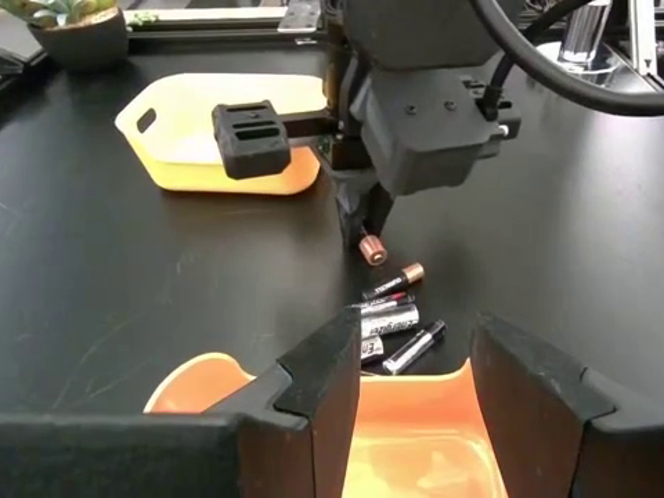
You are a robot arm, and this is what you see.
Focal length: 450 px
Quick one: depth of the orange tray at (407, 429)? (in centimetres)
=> 21.1 cm
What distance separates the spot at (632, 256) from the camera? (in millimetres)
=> 314 mm
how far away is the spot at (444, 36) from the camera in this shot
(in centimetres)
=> 17.9 cm
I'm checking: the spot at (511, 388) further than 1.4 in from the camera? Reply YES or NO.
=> YES
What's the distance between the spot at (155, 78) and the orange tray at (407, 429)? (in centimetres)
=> 58.6 cm
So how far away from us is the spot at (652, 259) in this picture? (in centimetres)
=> 31.0 cm
